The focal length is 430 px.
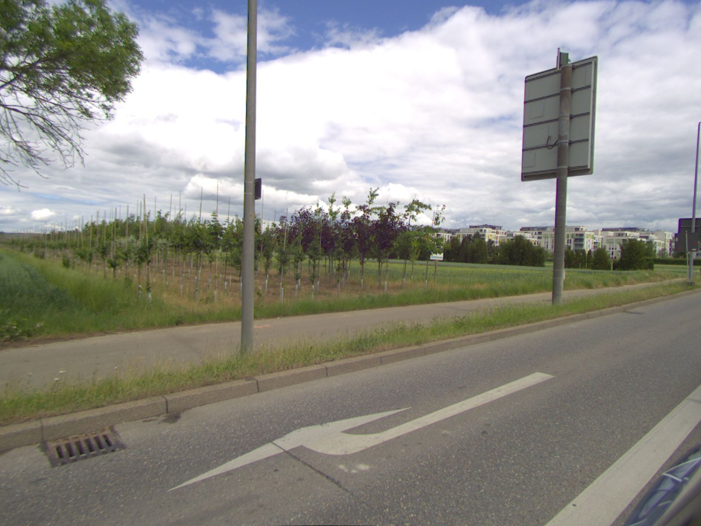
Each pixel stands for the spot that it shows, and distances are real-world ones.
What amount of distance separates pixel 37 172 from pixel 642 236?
71212 mm

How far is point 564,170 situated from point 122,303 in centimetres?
1465

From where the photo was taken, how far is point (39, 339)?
8.82 metres

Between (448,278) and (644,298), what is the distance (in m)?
16.4

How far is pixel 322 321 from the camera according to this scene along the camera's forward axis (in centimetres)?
1266

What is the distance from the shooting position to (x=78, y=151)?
8.53 metres

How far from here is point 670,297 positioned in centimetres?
1766

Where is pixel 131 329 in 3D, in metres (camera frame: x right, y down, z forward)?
(-5.37, 1.57, 10.41)

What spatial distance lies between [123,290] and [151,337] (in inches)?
242

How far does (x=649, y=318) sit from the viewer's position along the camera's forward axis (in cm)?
1169

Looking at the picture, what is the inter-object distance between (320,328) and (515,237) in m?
70.4

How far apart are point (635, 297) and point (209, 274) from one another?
2973cm

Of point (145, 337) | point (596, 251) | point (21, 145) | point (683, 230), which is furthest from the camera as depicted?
point (596, 251)

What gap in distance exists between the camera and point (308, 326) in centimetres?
1183

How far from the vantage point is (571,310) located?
448 inches

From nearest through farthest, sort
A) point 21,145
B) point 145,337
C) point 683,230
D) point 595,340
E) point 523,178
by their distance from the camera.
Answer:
point 595,340
point 145,337
point 21,145
point 523,178
point 683,230

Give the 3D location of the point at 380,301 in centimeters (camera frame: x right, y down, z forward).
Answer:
(119, 148, 1750)

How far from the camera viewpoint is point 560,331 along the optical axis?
926 centimetres

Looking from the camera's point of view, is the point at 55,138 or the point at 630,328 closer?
the point at 55,138

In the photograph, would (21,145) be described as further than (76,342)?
Yes

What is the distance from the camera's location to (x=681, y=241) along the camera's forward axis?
24.5 metres

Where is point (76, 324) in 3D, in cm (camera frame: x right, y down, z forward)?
(-648, 139, 998)

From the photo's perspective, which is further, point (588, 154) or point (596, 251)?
point (596, 251)
